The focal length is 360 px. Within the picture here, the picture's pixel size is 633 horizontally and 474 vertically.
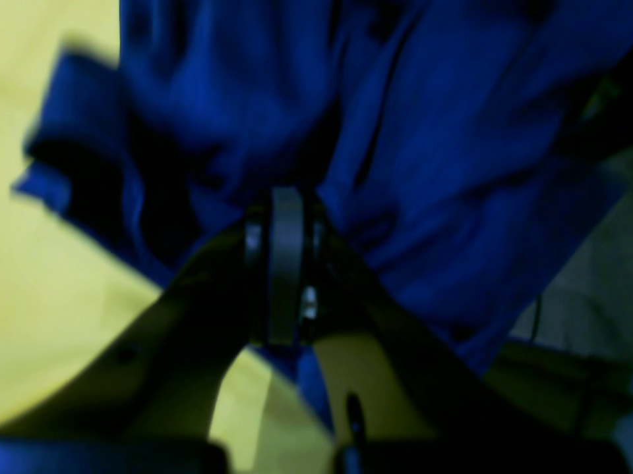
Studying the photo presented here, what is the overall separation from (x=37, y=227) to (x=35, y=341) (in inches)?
2.26

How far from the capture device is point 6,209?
17.4cm

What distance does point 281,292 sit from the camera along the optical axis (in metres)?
0.094

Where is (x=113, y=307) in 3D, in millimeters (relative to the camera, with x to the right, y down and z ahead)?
(-99, 35, 167)

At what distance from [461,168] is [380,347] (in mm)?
107

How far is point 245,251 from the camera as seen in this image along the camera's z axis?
90mm

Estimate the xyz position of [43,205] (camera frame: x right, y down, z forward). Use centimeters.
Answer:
(-14.0, -1.6, 17.1)

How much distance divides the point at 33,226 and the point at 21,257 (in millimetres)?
17

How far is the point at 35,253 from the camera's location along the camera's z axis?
0.560 feet

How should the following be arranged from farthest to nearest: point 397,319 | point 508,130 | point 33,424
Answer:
point 508,130
point 397,319
point 33,424

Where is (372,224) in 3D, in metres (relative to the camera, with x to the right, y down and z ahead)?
(0.023, -0.005, 0.154)

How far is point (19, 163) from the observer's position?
177 mm

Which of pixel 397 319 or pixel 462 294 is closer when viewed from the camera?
pixel 397 319

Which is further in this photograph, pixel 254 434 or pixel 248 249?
pixel 254 434

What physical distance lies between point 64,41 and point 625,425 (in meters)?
0.329

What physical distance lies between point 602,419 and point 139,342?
0.623 ft

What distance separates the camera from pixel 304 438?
159mm

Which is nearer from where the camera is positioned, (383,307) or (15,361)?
(383,307)

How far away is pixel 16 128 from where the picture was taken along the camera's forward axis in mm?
180

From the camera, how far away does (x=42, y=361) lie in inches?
6.41

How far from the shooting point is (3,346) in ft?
0.538

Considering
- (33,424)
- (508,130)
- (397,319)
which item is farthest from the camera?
(508,130)
